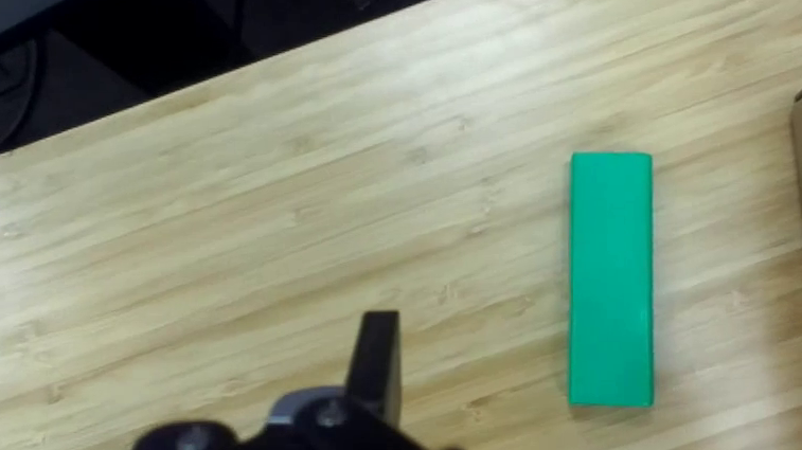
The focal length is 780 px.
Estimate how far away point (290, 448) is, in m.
0.112
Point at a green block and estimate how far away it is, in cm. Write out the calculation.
Position in the image: (610, 175)
Endpoints: (610, 153), (610, 405)
Span in the image = 405 - 153 = 252 px
Actual span ≈ 9.0 cm
Distance from the camera = focal length · actual span / span in the image = 780 · 9.0 / 252 = 27.9 cm
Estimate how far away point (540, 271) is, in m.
0.297
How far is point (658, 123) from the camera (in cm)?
30.0
